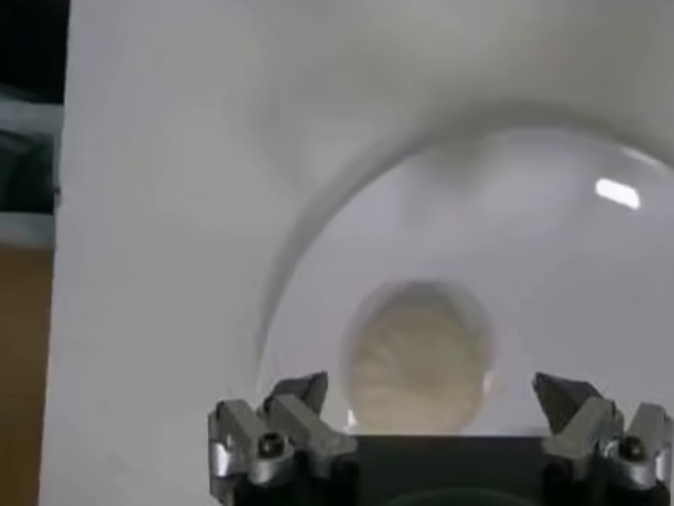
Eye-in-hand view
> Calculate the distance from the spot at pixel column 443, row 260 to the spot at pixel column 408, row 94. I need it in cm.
10.2 cm
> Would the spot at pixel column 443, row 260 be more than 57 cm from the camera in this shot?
no
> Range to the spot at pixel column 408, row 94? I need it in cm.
32.5 cm
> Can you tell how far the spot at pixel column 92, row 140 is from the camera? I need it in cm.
34.6 cm
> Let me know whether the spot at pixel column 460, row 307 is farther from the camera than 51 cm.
no
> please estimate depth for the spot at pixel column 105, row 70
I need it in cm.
34.6 cm
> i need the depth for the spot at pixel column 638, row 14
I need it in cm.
31.1 cm
